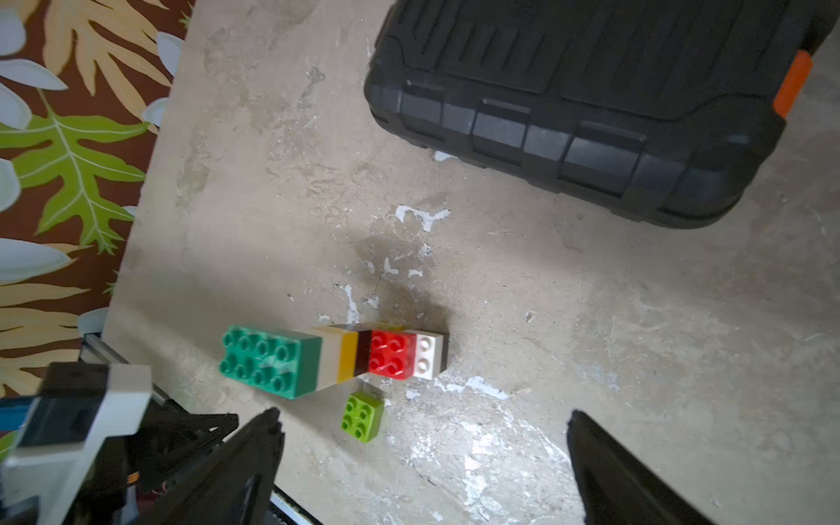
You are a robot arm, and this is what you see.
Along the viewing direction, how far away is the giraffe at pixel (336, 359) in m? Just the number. 0.20
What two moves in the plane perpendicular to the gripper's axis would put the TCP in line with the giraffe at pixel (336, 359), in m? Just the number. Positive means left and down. 0.06, 0.06
